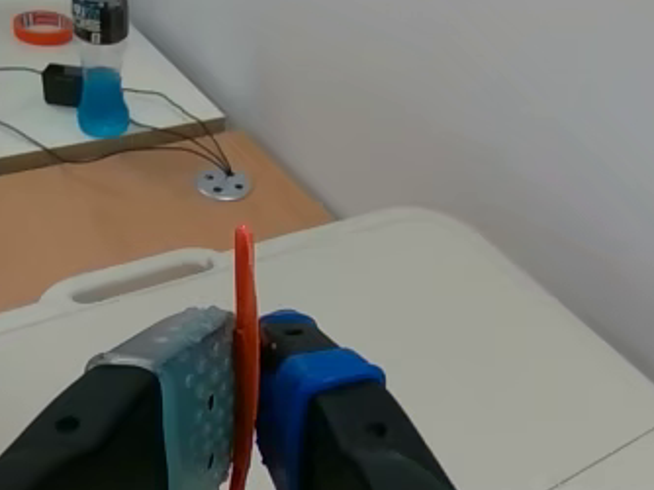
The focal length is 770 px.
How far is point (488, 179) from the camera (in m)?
0.764
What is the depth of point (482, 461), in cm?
45.7
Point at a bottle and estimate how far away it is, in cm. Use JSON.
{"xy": [100, 4], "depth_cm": 92.1}
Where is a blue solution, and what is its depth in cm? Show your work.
Pixel: (100, 112)
Endpoints: (103, 69), (103, 138)
Size in the image = 138 - 69 = 69 px
Actual size ≈ 9.0 cm
Distance from the camera = focal length · actual size / size in the image = 770 · 9.0 / 69 = 100.4 cm
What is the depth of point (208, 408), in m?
0.115
